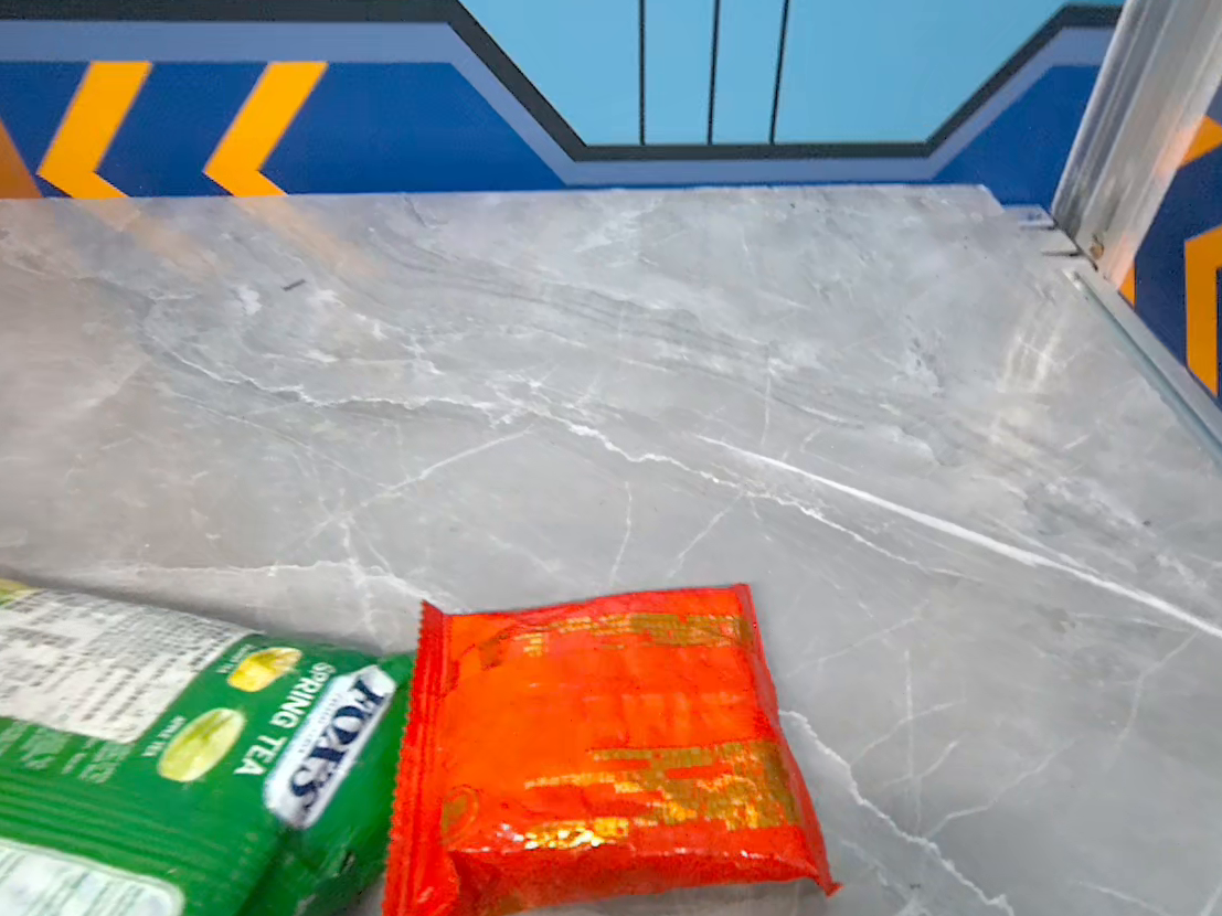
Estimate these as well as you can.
I'd like the distance from the camera to the small red packet at (604, 757). No need to be exact.
Answer:
Roughly 172 mm from the viewpoint.
Estimate the small red packet at (604, 757)'s real width, not how big it looks in the image. No need to be exact.
Answer:
I'd put it at 92 mm.
